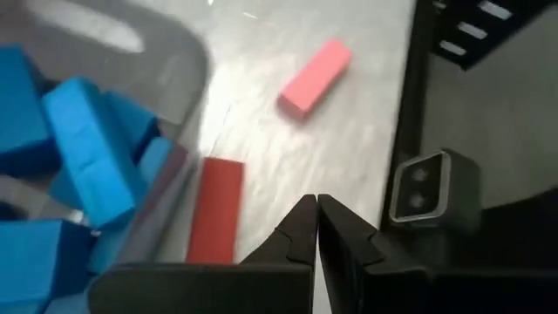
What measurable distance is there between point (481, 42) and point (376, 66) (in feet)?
1.20

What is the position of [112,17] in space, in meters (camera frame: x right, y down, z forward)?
(-0.122, -0.103, 0.202)

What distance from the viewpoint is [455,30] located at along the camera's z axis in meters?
0.48

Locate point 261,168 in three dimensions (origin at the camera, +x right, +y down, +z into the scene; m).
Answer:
(-0.014, 0.006, 0.190)

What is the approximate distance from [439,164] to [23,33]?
27.6 cm

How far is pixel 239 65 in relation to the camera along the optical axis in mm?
215

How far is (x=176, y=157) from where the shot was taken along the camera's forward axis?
0.16m

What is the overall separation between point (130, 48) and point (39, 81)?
66 millimetres

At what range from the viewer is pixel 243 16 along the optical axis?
23.3 centimetres

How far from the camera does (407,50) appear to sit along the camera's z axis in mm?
269

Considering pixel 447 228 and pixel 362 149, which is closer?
pixel 447 228

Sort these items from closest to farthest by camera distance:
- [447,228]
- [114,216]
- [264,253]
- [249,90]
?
[264,253]
[114,216]
[447,228]
[249,90]

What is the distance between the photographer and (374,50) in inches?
10.15

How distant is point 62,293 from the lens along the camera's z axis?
106mm

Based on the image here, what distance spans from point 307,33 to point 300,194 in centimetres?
14.3

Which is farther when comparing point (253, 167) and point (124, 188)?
point (253, 167)

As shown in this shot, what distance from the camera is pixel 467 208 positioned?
0.15 meters

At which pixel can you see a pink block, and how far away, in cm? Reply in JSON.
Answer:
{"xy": [316, 78], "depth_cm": 20.9}

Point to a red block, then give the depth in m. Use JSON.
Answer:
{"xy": [214, 209], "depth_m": 0.162}
